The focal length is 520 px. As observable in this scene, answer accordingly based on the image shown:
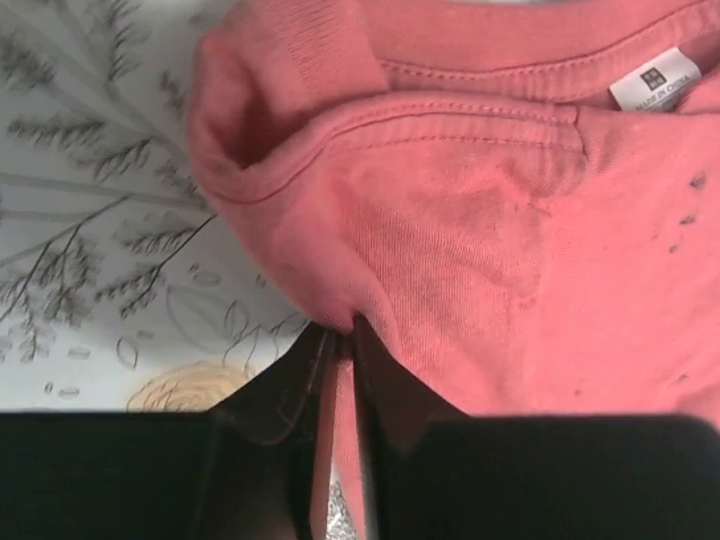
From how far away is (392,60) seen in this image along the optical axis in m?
0.12

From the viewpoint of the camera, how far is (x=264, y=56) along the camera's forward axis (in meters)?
0.10

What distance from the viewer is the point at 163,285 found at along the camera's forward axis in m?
0.13

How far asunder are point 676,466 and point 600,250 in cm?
15.5

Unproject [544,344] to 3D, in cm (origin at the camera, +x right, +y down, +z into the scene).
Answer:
(6.6, 2.7, 18.7)

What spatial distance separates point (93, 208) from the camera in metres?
0.11

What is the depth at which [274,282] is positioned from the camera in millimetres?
131

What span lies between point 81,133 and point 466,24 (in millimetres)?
90

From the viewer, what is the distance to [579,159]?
5.86 inches

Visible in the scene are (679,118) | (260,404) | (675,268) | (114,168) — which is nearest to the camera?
(260,404)

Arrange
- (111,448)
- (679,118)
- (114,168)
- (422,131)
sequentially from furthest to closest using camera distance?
1. (679,118)
2. (422,131)
3. (114,168)
4. (111,448)

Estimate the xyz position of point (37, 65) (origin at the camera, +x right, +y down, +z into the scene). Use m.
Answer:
(-0.061, -0.039, 0.095)

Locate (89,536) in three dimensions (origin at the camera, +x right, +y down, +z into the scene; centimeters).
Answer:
(-1.5, 1.5, 2.9)

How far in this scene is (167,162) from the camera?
4.44 inches

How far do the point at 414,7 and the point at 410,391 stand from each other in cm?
8.4

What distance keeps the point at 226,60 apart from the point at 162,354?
7.6 centimetres

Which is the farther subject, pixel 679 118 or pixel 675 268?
pixel 675 268

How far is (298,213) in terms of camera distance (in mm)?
122

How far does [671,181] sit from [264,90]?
0.13 meters

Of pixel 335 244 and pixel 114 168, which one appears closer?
pixel 114 168

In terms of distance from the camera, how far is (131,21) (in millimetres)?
98

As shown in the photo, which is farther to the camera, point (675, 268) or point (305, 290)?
point (675, 268)
